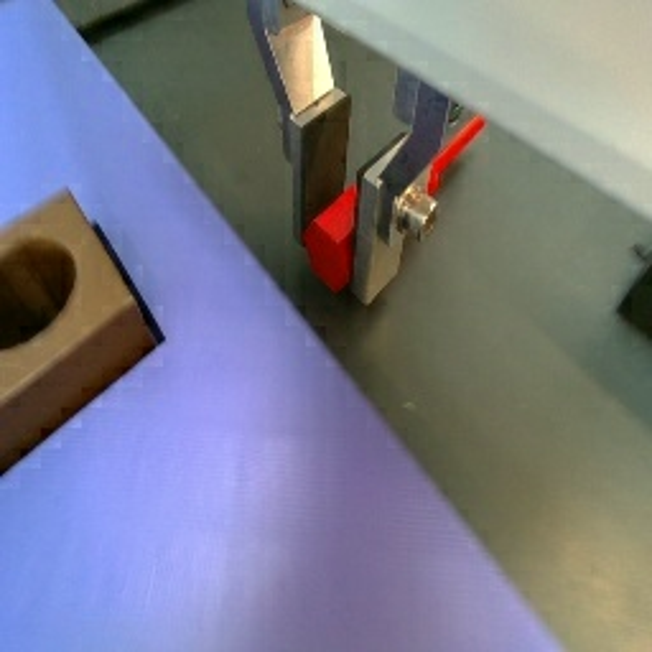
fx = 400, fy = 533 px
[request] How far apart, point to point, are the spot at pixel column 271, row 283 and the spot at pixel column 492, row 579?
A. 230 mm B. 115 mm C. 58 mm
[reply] C
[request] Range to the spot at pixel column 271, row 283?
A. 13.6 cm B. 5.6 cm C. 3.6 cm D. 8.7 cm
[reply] D
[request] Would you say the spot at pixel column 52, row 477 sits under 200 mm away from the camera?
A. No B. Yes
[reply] B
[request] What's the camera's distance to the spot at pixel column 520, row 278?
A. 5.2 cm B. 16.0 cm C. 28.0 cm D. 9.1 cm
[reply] B
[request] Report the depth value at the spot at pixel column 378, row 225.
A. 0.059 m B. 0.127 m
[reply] B
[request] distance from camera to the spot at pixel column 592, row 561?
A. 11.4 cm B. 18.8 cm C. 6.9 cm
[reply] A
